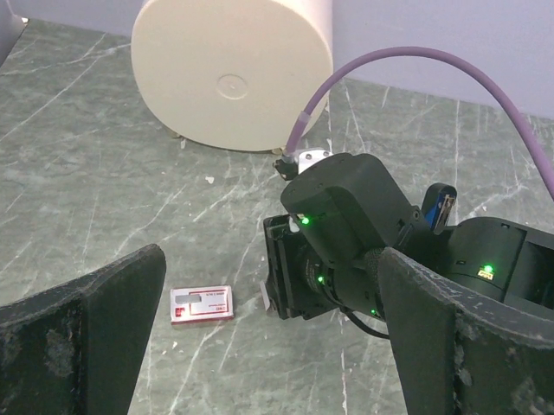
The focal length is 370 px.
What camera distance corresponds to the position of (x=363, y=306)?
0.855ft

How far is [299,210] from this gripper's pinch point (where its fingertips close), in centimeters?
9.4

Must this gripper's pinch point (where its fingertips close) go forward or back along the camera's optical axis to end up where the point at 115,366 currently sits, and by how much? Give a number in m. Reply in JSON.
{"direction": "back", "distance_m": 0.043}

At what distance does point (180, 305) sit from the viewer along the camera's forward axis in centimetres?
41.5

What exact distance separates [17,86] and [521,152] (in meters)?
0.85

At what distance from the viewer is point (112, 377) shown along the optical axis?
105 millimetres

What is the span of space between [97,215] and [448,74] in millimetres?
642

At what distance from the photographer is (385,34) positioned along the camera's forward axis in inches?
24.44

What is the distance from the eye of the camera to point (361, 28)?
614mm

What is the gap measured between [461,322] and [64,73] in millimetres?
654

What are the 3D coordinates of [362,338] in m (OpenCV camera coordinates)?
(0.104, 0.160, 0.450)

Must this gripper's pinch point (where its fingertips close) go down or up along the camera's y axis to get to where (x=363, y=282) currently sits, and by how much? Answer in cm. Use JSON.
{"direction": "down", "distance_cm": 3.2}

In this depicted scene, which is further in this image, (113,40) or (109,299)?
(113,40)

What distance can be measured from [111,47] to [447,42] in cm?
56.5

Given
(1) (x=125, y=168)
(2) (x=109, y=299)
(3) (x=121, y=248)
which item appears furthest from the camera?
(1) (x=125, y=168)

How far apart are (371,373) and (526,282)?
284 millimetres

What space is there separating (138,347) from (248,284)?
1.109 ft

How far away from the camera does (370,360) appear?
43.8 cm

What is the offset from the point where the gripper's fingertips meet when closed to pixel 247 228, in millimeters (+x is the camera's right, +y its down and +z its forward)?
(-37, 10, 348)

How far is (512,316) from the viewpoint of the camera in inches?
3.08

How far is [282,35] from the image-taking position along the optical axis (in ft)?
1.24

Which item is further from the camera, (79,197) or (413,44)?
(413,44)

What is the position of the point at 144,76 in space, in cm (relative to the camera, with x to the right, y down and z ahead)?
(-15.2, -15.1, 43.2)

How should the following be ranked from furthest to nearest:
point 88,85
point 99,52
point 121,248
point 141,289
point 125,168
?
point 99,52 → point 88,85 → point 125,168 → point 121,248 → point 141,289

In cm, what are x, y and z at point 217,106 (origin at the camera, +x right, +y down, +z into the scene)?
(-7.4, -12.6, 47.0)

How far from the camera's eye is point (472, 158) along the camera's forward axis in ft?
2.14
